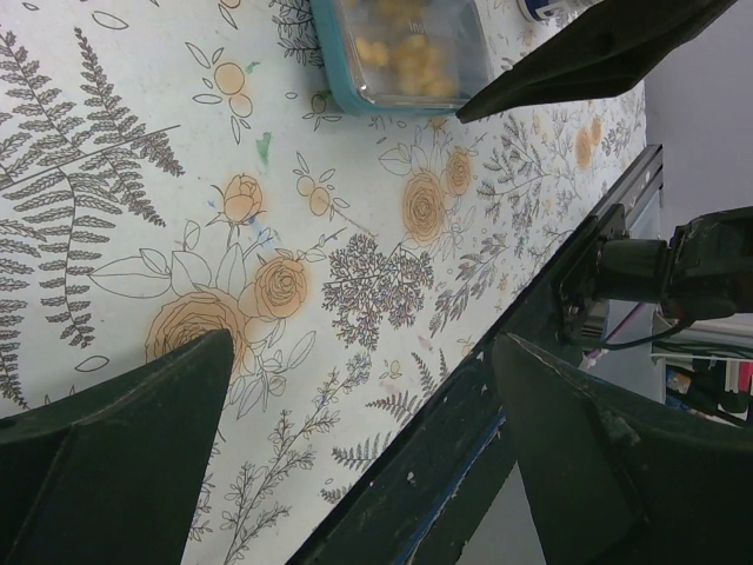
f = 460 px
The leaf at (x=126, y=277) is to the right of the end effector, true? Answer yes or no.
No
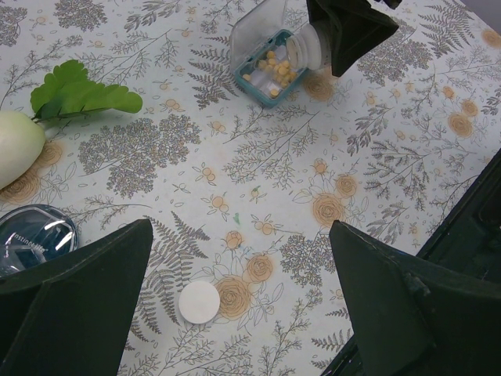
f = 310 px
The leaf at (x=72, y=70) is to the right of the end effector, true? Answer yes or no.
No
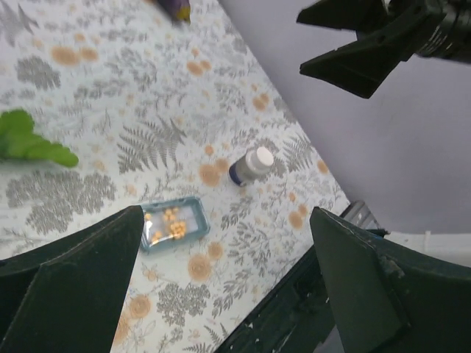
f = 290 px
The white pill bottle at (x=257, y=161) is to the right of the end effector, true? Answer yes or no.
Yes
